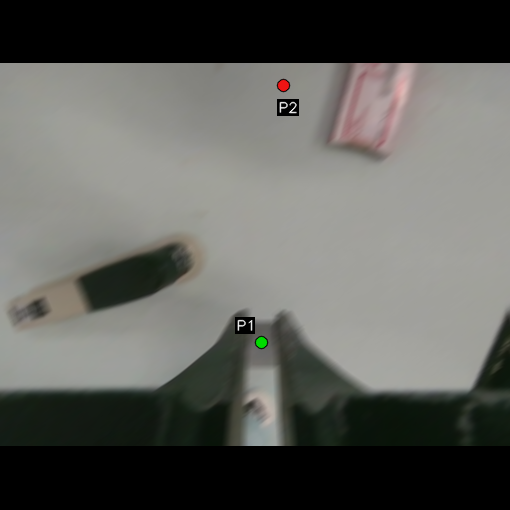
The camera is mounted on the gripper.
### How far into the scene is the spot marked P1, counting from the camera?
13.3 cm

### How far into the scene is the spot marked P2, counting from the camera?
24.1 cm

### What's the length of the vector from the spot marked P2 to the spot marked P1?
18.2 cm

